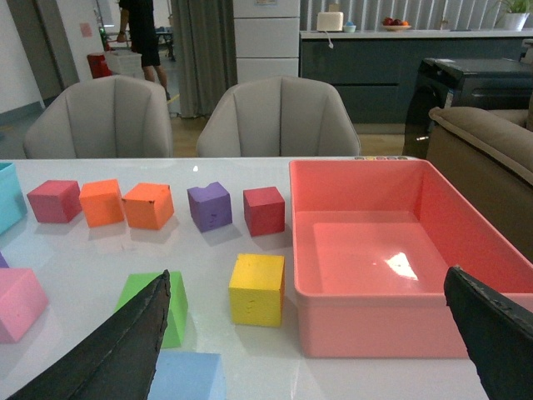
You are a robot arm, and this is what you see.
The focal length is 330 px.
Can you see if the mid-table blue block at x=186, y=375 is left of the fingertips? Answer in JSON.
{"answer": true}
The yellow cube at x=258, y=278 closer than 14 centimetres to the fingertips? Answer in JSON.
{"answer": false}
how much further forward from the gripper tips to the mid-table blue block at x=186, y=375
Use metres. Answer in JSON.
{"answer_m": 0.094}
